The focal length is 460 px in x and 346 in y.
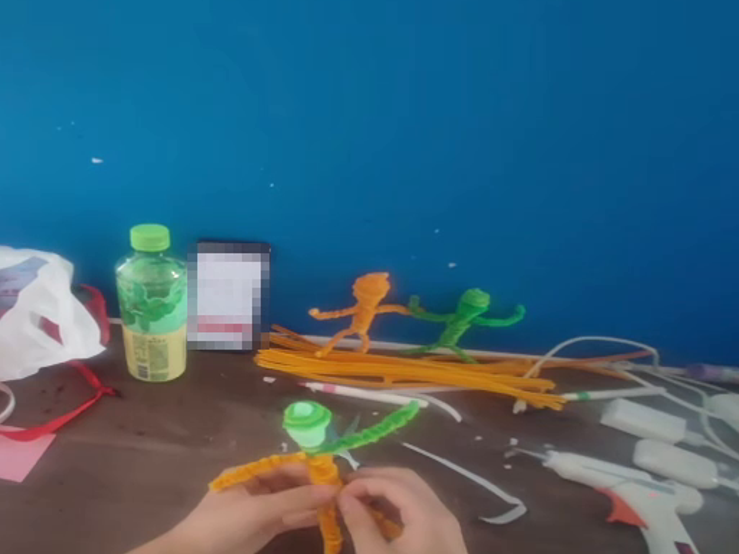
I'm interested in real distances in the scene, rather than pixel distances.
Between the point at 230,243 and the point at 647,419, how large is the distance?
461 mm

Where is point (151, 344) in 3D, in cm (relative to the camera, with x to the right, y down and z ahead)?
(-19.0, 7.5, 38.4)

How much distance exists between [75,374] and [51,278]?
6.77 inches

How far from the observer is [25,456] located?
29.2cm

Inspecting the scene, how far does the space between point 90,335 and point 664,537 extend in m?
0.48

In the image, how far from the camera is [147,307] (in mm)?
351

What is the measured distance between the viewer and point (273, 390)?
18.16 inches

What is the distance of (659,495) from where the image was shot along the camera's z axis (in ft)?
1.40

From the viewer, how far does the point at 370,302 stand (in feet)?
1.65

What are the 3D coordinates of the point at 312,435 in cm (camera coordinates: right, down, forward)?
(-3.1, 13.4, 28.8)

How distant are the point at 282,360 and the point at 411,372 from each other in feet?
0.46

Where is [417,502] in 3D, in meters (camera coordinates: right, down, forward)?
(0.033, 0.177, 0.273)

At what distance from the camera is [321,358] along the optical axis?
510 mm

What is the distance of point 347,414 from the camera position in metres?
0.45

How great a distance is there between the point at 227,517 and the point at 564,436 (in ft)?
1.20

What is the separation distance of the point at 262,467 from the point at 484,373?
0.33 meters

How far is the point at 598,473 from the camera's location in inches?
17.27

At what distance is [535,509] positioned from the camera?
0.40m
